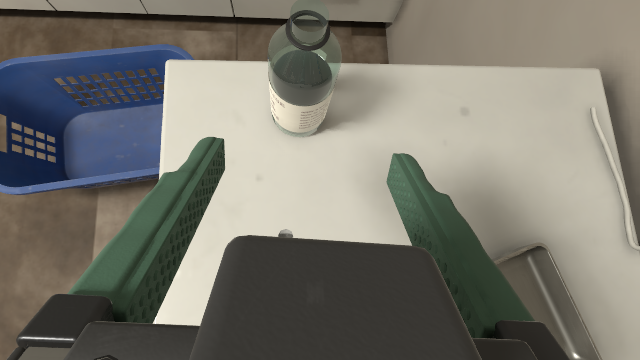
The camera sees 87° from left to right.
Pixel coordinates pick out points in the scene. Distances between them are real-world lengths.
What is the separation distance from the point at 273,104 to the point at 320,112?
46mm

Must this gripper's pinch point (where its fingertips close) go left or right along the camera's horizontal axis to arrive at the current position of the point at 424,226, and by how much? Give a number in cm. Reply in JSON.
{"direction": "right", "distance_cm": 4.3}

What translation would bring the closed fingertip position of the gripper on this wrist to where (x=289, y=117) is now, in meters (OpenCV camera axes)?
(-0.024, -0.051, 0.159)

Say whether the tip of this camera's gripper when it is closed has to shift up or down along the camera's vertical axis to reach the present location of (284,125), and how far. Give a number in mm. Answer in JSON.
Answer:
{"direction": "up", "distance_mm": 47}

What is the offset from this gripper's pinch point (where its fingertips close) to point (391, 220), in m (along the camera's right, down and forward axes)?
(0.085, 0.054, 0.208)

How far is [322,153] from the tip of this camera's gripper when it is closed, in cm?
21.6

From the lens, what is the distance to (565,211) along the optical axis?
0.402 m

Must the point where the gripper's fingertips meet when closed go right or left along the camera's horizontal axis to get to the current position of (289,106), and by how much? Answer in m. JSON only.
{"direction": "left", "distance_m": 0.022}

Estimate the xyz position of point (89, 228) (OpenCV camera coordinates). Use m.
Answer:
(-0.766, 0.161, 1.132)

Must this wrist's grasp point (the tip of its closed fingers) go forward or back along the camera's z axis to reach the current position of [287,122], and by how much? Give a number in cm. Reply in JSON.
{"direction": "forward", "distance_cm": 17.4}

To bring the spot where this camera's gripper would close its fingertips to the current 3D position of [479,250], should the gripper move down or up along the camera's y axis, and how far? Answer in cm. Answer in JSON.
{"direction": "down", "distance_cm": 3.1}

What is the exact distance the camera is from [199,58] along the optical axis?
1294 mm

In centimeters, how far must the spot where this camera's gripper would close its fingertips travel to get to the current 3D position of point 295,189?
20.6

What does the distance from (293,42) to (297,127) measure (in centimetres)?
11.8

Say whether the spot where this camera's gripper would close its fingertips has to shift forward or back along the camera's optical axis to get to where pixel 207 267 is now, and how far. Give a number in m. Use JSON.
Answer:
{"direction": "forward", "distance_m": 0.178}

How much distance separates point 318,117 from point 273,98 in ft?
0.162

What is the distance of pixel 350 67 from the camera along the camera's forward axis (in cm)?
40.9

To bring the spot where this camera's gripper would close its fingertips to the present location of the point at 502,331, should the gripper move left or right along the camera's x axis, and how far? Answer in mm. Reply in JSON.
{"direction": "right", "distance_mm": 48}

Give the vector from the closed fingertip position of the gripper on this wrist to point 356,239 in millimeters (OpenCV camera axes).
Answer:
(45, 74, 200)

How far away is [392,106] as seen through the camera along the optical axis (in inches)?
15.93
